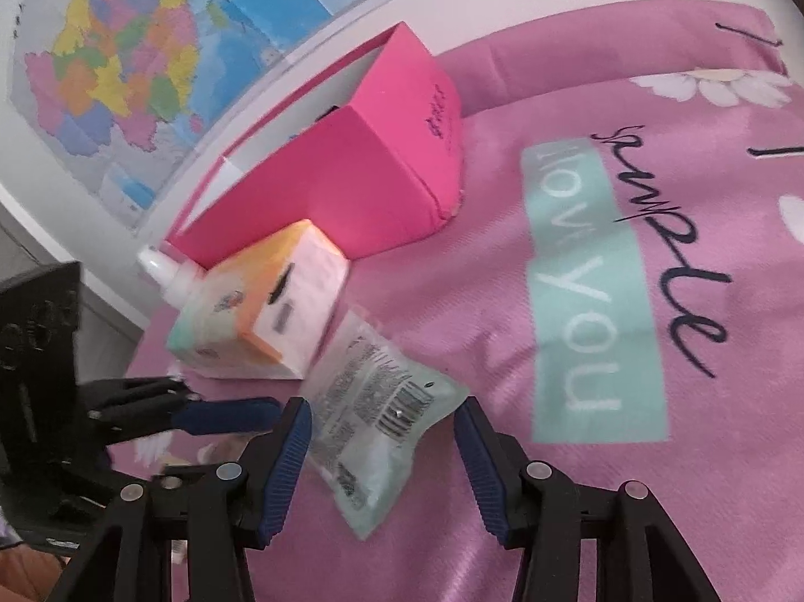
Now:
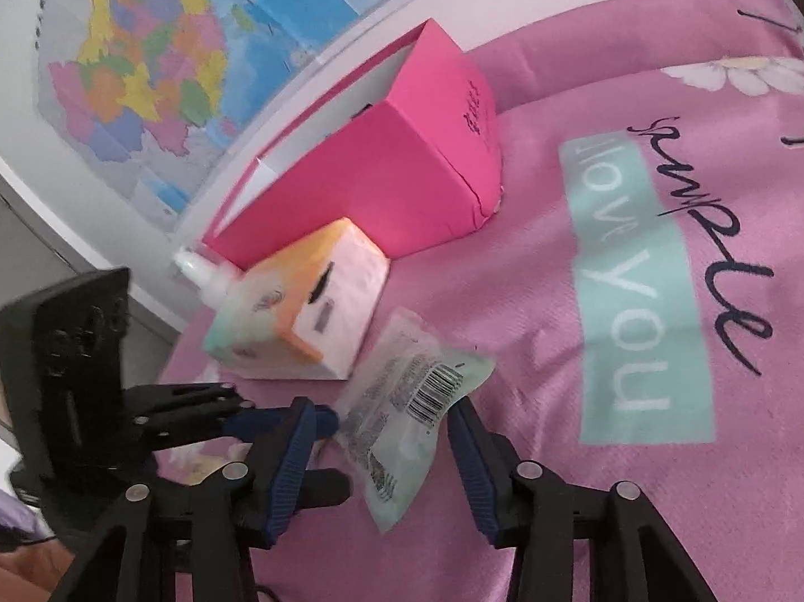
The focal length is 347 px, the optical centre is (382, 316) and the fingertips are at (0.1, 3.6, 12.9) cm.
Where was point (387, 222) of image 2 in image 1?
[347, 224]
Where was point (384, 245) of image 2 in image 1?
[343, 246]
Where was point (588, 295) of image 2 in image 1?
[542, 299]
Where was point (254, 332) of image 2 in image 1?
[215, 332]
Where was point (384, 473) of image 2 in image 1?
[354, 482]
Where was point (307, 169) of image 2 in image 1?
[271, 169]
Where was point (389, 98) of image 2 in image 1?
[353, 103]
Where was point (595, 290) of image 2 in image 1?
[548, 294]
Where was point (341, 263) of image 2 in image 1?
[301, 263]
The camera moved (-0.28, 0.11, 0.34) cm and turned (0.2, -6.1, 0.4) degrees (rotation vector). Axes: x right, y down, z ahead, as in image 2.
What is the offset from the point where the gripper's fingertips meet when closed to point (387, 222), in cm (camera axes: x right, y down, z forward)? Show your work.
Match in image 1: (347, 224)
Lens distortion: small
With the camera's turn undone = (347, 224) rotated by (-0.2, 6.1, -0.4) degrees = (383, 226)
Disparity in x = 383 - 387 = -4 px, too small to triangulate
Depth by eye ≈ 20.4 cm
Right of the camera ≈ 0.3 cm
Down from the camera ≈ -5.7 cm
From the fingertips = (right, down, depth) - fingertips = (0.3, -5.7, 20.4) - (0.1, 3.6, 12.9) = (0.2, -9.3, 7.5) cm
Is that point where the fingertips would close? no
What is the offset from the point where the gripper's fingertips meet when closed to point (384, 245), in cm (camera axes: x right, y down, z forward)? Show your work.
Match in image 1: (343, 246)
Lens distortion: small
With the camera's turn undone = (343, 246) rotated by (-0.2, 6.1, -0.4) degrees = (380, 248)
Disparity in x = 380 - 384 = -4 px, too small to triangulate
Depth by eye ≈ 22.5 cm
Right of the camera = (x - centre x) × depth / focal length = (384 - 382) × 22.5 / 347 = 0.1 cm
Down from the camera = (y - centre y) × depth / focal length = (245 - 316) × 22.5 / 347 = -4.6 cm
From the fingertips = (right, down, depth) - fingertips = (0.1, -4.6, 22.5) - (0.1, 3.6, 12.9) = (0.0, -8.2, 9.6) cm
Is that point where the fingertips would close? no
